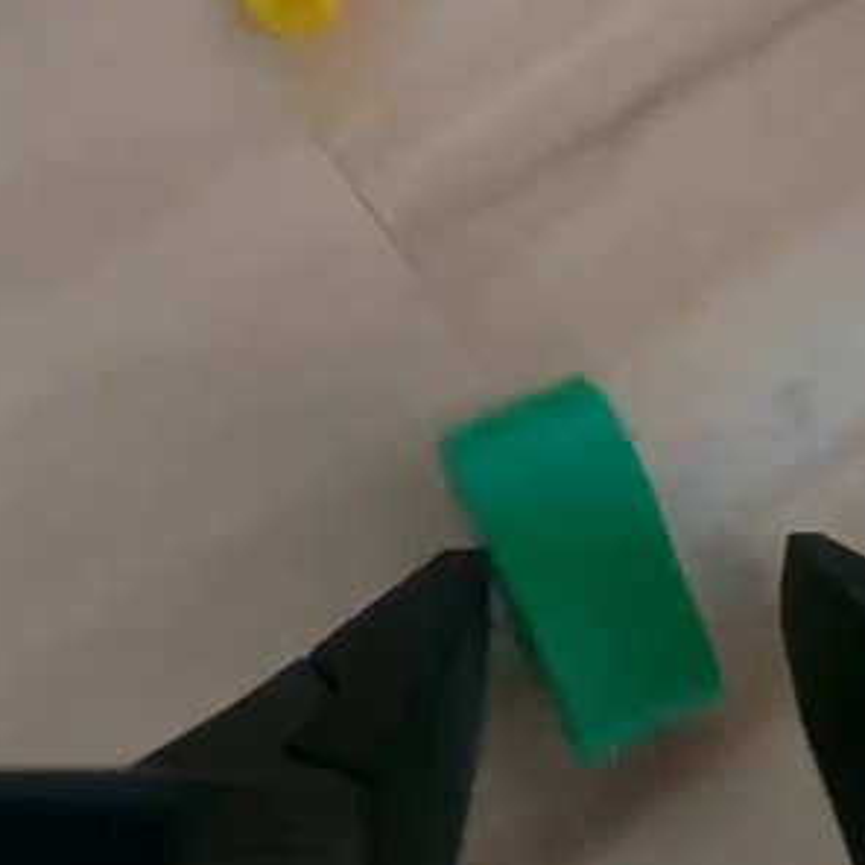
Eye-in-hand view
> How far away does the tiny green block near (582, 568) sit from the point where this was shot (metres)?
Approx. 0.095 m
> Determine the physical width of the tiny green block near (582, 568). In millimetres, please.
Approx. 18 mm
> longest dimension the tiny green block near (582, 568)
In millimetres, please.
Approx. 37 mm
